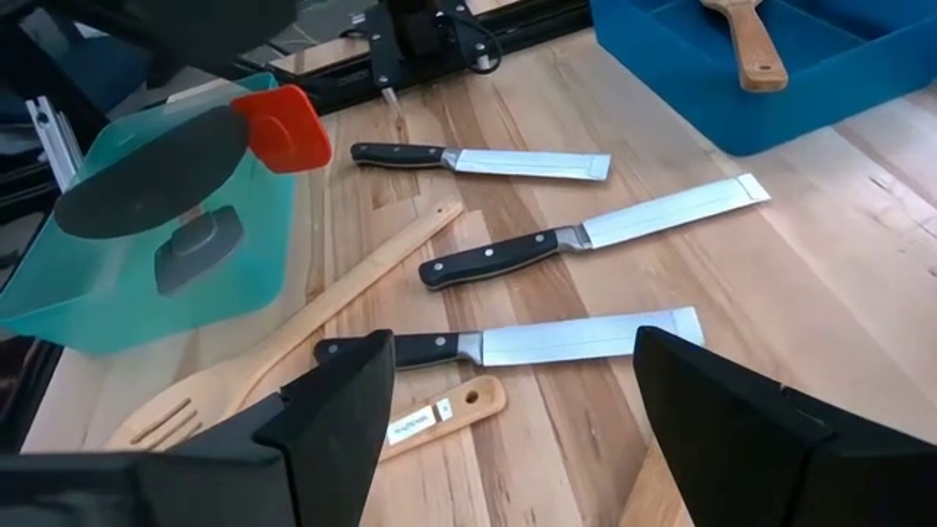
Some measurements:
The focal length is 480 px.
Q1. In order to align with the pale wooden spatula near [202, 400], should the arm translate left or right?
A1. Left.

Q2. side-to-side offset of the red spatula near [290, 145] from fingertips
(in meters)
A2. Left: 0.148 m.

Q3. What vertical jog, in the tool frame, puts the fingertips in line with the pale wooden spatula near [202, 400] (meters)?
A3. Down: 0.143 m.

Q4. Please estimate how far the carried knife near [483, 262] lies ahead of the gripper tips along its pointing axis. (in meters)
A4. Roughly 0.208 m.

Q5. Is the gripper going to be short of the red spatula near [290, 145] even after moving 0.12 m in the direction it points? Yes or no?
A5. Yes.

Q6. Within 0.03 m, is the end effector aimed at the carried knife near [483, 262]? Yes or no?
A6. No.

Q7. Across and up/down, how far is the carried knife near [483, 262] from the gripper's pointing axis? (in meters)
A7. Left: 0.007 m, down: 0.058 m.

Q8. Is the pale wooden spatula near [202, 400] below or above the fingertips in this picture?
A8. Below.

